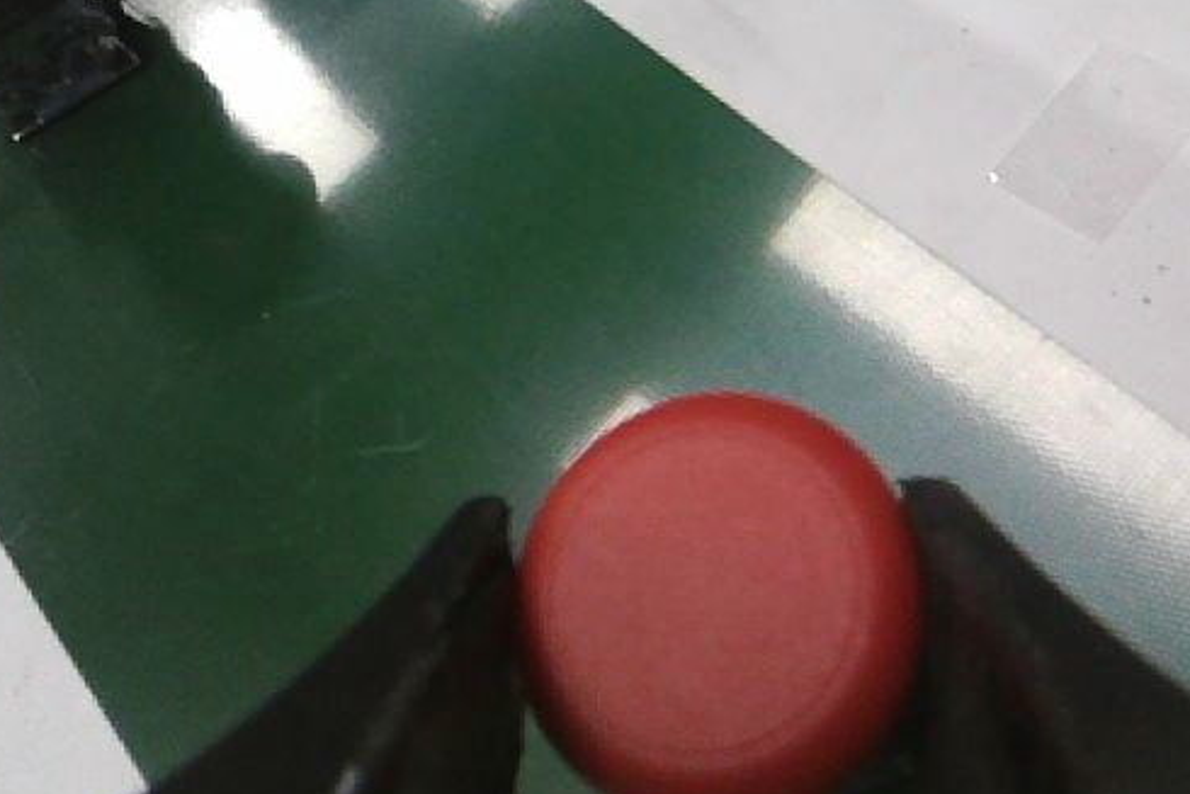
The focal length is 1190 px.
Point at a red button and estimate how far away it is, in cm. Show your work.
Location: (722, 574)
Edge pixels: (523, 610), (919, 610)
Apparent size = 919 − 523 = 396 px
Actual size ≈ 3.3 cm
Distance from the camera = focal length × actual size ÷ apparent size = 1190 × 3.3 ÷ 396 = 9.9 cm
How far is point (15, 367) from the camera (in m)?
0.234
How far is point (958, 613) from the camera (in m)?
0.091
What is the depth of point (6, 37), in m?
0.259
